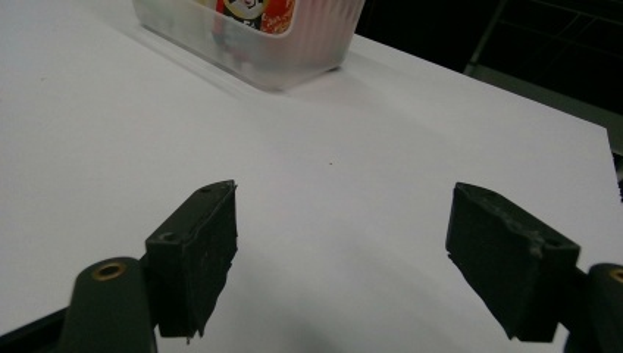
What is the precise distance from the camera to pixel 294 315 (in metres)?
0.14

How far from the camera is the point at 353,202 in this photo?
7.70 inches

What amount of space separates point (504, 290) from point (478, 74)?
168.8 centimetres

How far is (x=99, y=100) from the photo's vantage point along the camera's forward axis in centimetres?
23.4

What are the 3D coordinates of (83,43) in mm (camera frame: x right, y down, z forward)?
(-216, -126, 299)

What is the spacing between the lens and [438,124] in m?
0.29

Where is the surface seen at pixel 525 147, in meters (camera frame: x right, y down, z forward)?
(0.192, -0.025, 0.284)

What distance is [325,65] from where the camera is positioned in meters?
0.32

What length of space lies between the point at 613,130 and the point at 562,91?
0.870 feet

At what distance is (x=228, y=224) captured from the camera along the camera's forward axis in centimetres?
8.7

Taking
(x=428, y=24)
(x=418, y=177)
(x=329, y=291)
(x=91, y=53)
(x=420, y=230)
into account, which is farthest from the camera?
(x=428, y=24)

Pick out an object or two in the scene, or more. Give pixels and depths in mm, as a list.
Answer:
- bin [250,34]: 255 mm

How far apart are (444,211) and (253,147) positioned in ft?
0.43

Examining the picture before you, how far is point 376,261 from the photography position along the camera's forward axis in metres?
0.17

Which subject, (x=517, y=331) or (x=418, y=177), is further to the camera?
(x=418, y=177)

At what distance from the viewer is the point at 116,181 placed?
178 millimetres

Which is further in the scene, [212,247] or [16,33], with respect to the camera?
[16,33]

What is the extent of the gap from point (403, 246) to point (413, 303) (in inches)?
1.32
